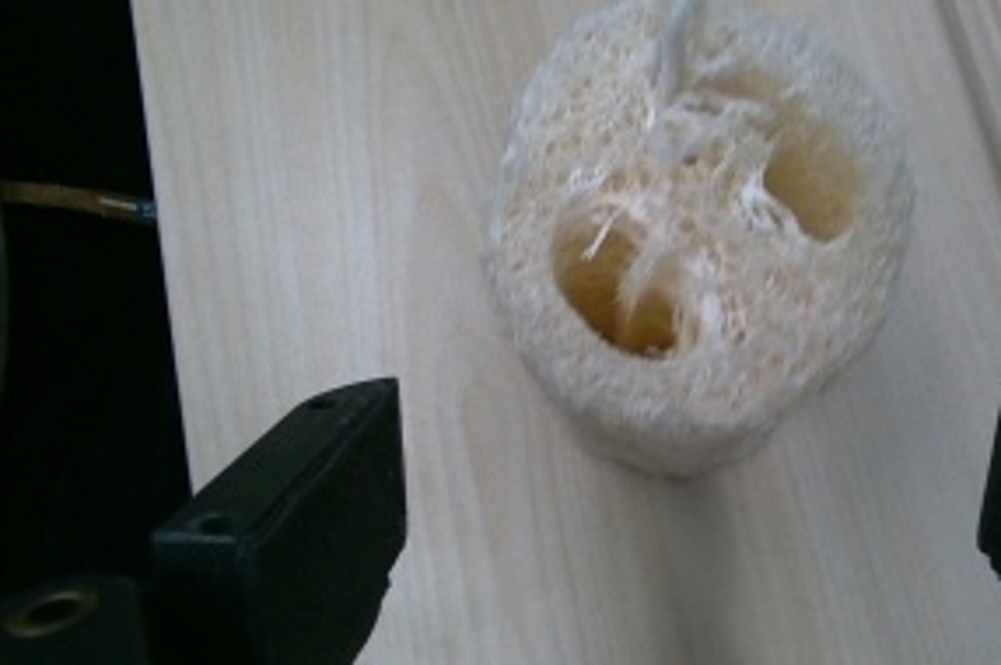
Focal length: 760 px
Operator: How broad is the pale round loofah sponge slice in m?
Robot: 0.059 m
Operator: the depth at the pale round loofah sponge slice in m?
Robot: 0.100 m
